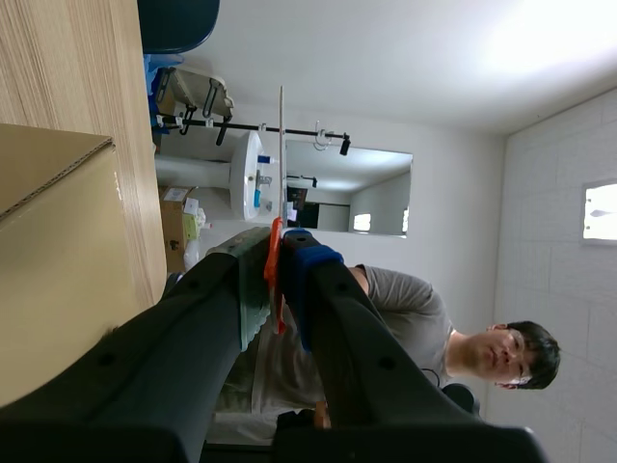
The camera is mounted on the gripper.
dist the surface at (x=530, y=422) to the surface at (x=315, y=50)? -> 2.31 m
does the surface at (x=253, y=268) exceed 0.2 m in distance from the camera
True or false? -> false
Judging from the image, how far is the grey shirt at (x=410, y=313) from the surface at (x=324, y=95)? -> 1.59 m
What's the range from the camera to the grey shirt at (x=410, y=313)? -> 0.96 m
